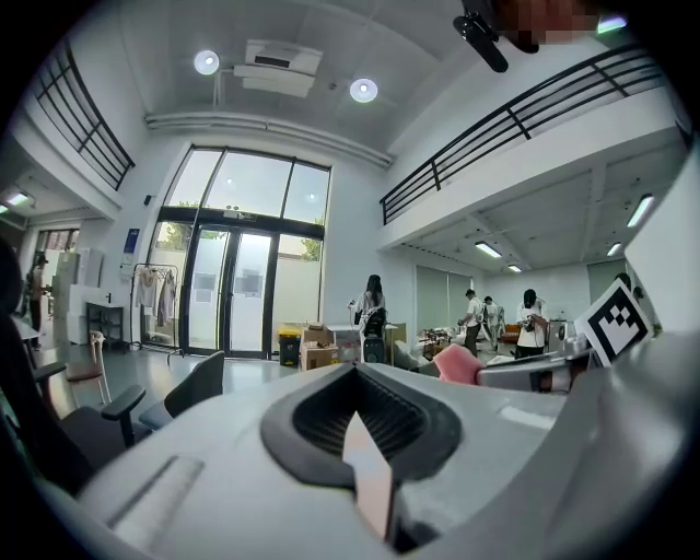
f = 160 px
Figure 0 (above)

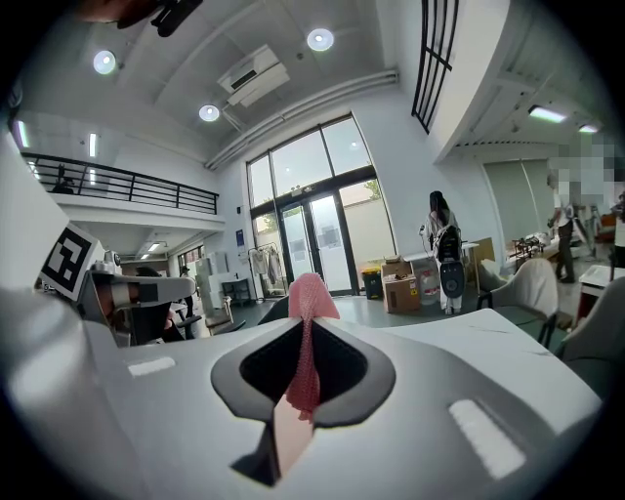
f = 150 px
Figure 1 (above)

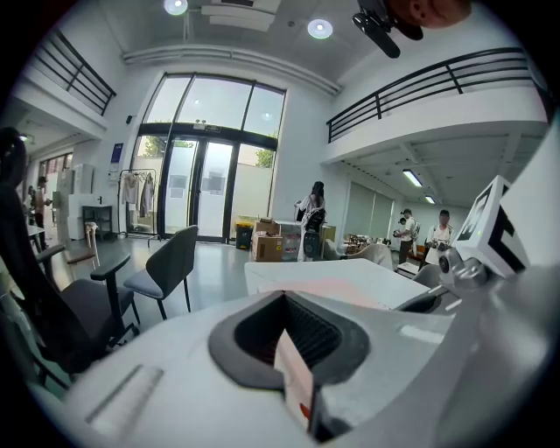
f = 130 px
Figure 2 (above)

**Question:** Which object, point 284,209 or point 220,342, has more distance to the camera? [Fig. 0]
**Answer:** The farther one is point 284,209.

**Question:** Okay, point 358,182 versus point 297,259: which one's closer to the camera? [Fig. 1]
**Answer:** Looks like point 358,182.

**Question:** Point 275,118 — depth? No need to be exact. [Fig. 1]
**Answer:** Close to 304 centimeters.

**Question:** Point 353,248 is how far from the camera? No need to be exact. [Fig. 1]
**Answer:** Around 303 centimeters.

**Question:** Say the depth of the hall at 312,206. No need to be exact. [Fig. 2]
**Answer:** The depth is 203 centimeters.

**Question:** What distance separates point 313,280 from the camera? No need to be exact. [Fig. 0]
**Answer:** Close to 314 centimeters.

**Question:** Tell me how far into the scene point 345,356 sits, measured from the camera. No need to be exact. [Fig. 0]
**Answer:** It's about 237 centimeters away.

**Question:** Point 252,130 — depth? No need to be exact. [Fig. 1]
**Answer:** Looks like 321 centimeters.

